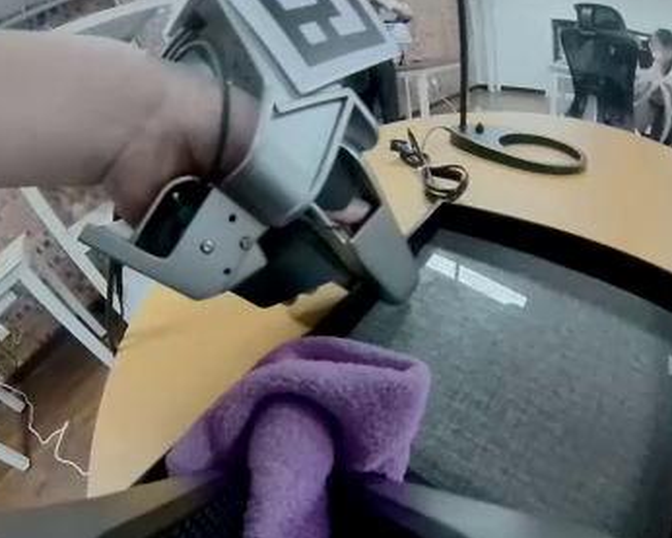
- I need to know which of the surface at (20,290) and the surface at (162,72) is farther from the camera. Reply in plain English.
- Of the surface at (20,290) and the surface at (162,72), the one farther from the camera is the surface at (20,290).
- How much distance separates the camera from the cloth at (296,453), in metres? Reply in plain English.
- Looking through the camera, the cloth at (296,453) is about 0.08m away.
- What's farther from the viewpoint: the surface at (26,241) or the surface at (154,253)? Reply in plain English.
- In this photo, of the surface at (26,241) and the surface at (154,253), the more distant one is the surface at (26,241).
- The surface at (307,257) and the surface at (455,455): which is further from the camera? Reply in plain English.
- Checking the surface at (307,257) against the surface at (455,455), the farther from the camera turns out to be the surface at (307,257).
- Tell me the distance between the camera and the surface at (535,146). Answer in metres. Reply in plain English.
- The surface at (535,146) lies at roughly 0.41m from the camera.
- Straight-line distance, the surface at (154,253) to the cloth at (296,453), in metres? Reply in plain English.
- In the real scene, the surface at (154,253) and the cloth at (296,453) are separated by 0.09m, point to point.
